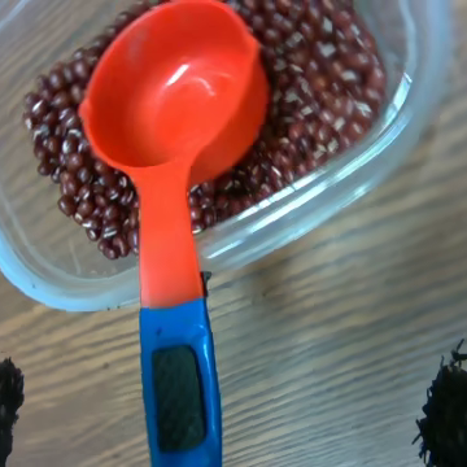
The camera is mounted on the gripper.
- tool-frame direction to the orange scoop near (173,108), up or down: up
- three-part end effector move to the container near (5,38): left: 8.0 cm, then up: 7.2 cm, then forward: 9.2 cm
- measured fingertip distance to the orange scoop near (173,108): 11.1 cm
